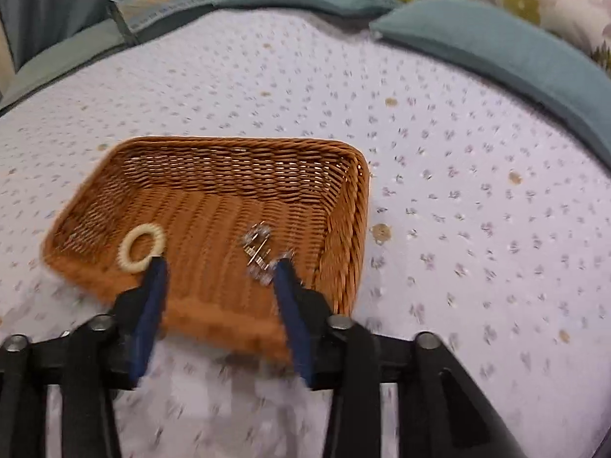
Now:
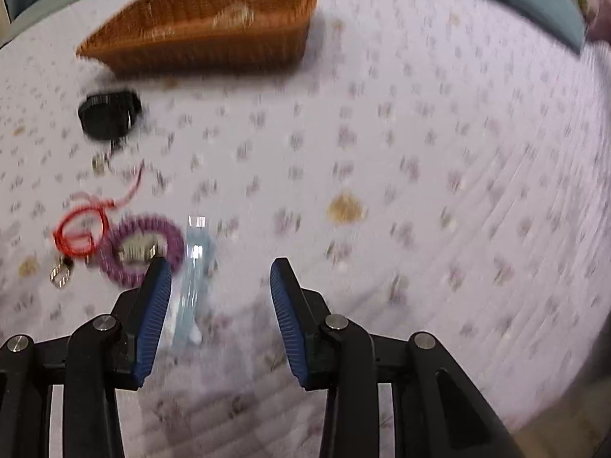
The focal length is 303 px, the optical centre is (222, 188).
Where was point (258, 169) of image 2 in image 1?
out of view
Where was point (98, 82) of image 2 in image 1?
hidden
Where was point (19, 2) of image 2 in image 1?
[25, 50]
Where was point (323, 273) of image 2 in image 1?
out of view
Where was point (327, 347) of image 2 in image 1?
on the gripper
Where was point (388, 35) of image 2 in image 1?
[441, 250]
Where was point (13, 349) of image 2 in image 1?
on the gripper
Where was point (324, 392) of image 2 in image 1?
on the gripper
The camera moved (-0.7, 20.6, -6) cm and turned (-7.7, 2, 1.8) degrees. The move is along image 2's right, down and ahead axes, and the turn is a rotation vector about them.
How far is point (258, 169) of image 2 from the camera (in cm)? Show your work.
Match in image 1: out of view, so can't triangulate
Depth ≈ 20.5 cm
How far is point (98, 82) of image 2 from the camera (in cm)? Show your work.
Match in image 1: hidden, so can't triangulate
Depth ≈ 36.3 cm
